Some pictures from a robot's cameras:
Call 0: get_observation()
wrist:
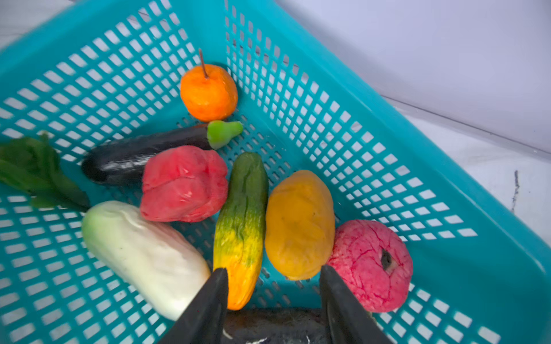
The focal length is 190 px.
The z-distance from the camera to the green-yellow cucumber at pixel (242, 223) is 15.1 centimeters.
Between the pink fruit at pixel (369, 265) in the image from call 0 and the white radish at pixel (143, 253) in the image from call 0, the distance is 17.5 centimeters.
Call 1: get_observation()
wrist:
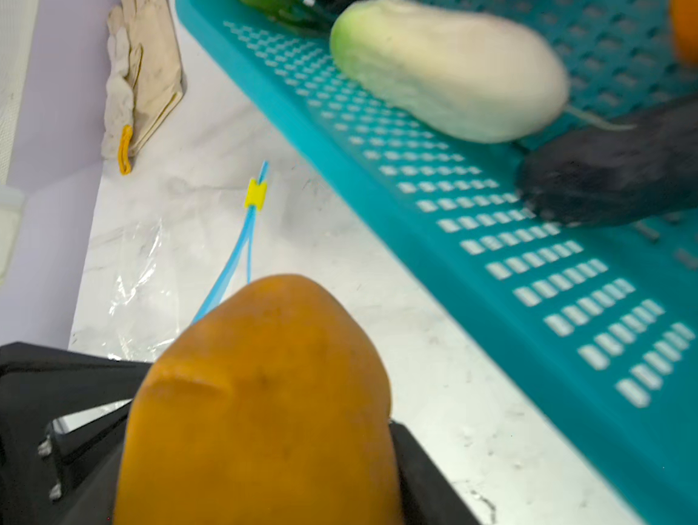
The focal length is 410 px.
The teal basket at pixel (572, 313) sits 14.6 centimeters from the camera.
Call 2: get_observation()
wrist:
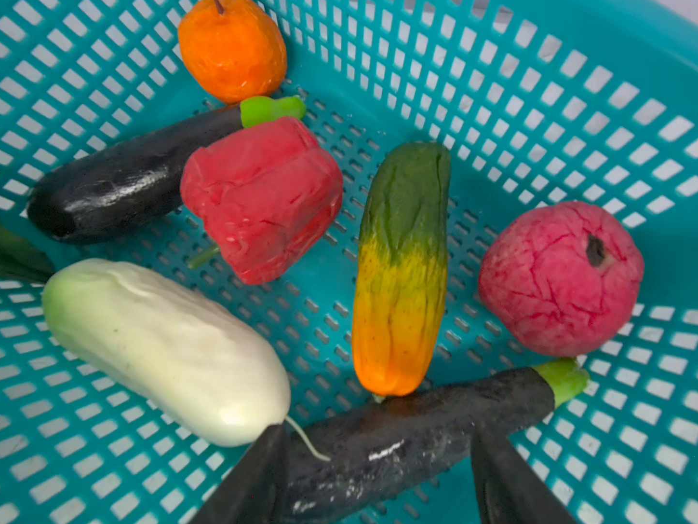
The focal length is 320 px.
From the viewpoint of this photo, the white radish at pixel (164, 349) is 15.2 centimeters away.
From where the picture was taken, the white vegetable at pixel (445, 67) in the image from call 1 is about 19.5 centimeters away.
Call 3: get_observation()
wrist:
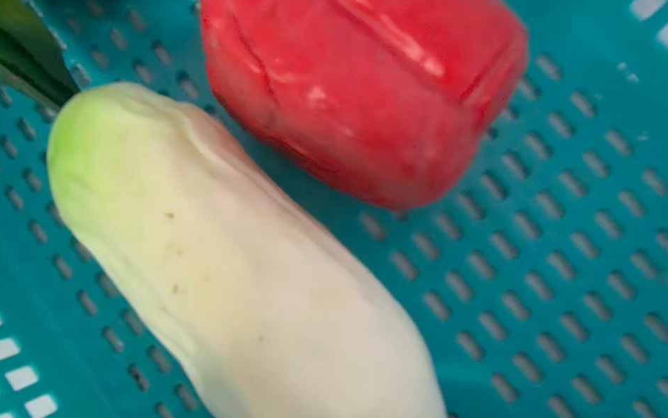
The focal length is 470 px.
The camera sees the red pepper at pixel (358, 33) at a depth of 10.2 centimeters.
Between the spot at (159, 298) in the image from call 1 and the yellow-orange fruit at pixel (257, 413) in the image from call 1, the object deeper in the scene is the spot at (159, 298) in the image from call 1.
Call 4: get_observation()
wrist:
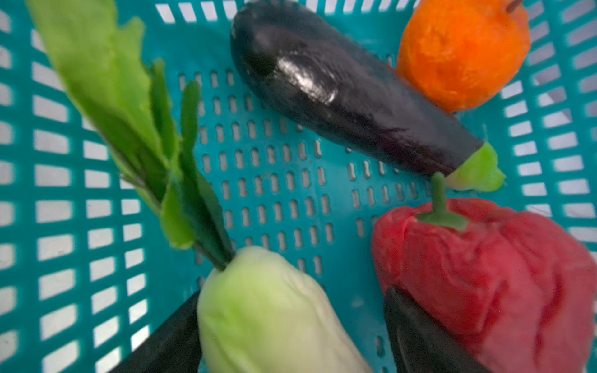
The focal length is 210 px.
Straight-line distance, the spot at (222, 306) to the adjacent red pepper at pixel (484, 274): 8.2 centimeters.
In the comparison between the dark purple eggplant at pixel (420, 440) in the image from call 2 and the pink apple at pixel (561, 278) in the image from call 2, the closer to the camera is the pink apple.
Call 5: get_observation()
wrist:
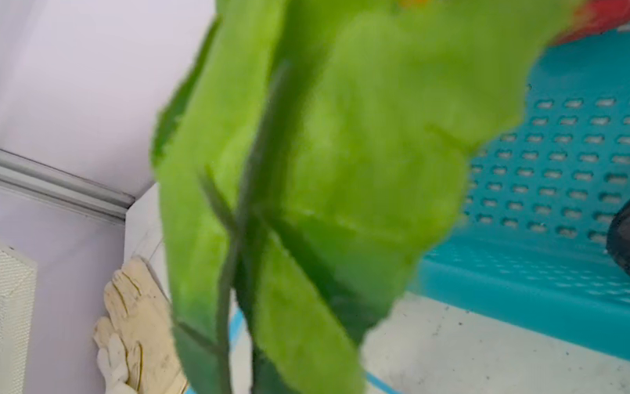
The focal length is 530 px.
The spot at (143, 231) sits 65.9 centimeters from the camera.
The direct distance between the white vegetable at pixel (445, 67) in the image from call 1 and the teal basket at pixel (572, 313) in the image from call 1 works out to 11.3 centimeters.
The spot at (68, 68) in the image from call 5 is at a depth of 55.3 centimeters.
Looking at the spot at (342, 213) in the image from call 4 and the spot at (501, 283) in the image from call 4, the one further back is the spot at (342, 213) in the image from call 4.
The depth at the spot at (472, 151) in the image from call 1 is 22.5 centimeters.
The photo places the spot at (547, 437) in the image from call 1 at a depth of 22.1 centimeters.
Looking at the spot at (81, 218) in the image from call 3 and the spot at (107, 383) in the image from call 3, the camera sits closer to the spot at (81, 218) in the image from call 3.
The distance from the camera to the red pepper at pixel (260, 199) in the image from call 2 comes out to 14.8 centimeters.
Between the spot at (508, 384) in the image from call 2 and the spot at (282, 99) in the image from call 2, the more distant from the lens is the spot at (282, 99) in the image from call 2.
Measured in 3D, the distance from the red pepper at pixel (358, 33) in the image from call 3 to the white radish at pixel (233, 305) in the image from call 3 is 6.1 centimeters.
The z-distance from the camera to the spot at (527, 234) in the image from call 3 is 14.9 centimeters.
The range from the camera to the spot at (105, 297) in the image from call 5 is 66.3 centimeters.
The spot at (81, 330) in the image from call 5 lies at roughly 64.2 centimeters from the camera.
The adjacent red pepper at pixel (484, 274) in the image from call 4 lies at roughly 6.3 centimeters from the camera.
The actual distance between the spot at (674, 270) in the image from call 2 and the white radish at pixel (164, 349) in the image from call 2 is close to 22.9 centimeters.
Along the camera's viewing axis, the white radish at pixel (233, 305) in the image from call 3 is 10.4 centimeters out.
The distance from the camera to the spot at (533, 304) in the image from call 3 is 14.5 centimeters.
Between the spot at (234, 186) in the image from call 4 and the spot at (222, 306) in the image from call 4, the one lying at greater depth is the spot at (234, 186) in the image from call 4.
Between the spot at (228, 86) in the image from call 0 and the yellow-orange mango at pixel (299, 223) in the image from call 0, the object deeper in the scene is the spot at (228, 86) in the image from call 0.
